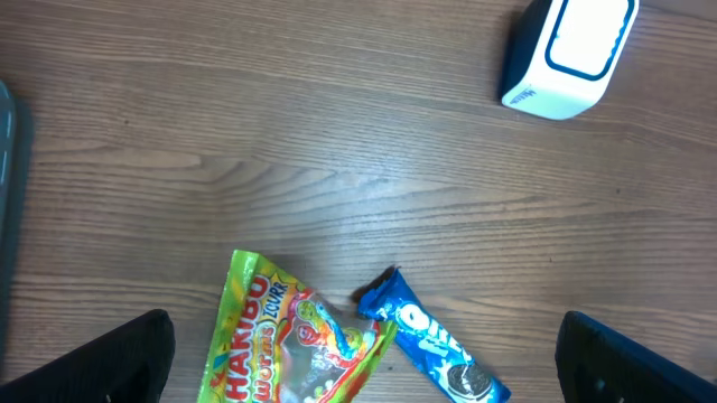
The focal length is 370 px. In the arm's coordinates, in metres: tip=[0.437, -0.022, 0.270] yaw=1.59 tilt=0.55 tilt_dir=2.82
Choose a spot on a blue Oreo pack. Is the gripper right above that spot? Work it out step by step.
Blue Oreo pack: pixel (441, 358)
Where the gripper would land: (302, 252)
Offset right in the picture ≈ 0.133 m
Offset up in the picture ≈ -0.101 m
Picture right, in the arm's axes = (cos(yaw), sin(yaw)) = (cos(1.59), sin(1.59)) = (-0.019, 1.000)
Picture up, in the arm's axes = (-sin(yaw), cos(yaw)) = (-1.000, -0.019)
Move = offset right × picture right + offset up × picture up = 0.133 × (-0.019, 1.000) + (-0.101) × (-1.000, -0.019) = (0.098, 0.135) m
New position = tip + move = (0.437, -0.022) + (0.098, 0.135) = (0.535, 0.113) m
Length of the move = √(0.098² + 0.135²) = 0.167 m
Lined up (within 0.02 m)? 0.167 ≥ 0.02, so no
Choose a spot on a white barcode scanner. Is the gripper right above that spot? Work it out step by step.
White barcode scanner: pixel (571, 33)
Where the gripper would land: (302, 252)
Offset right in the picture ≈ 0.243 m
Offset up in the picture ≈ 0.213 m
Picture right, in the arm's axes = (cos(yaw), sin(yaw)) = (cos(1.59), sin(1.59)) = (-0.019, 1.000)
Picture up, in the arm's axes = (-sin(yaw), cos(yaw)) = (-1.000, -0.019)
Move = offset right × picture right + offset up × picture up = 0.243 × (-0.019, 1.000) + 0.213 × (-1.000, -0.019) = (-0.218, 0.239) m
New position = tip + move = (0.437, -0.022) + (-0.218, 0.239) = (0.219, 0.217) m
Length of the move = √((-0.218)² + 0.239²) = 0.323 m
Lined up (within 0.02 m)? 0.323 ≥ 0.02, so no
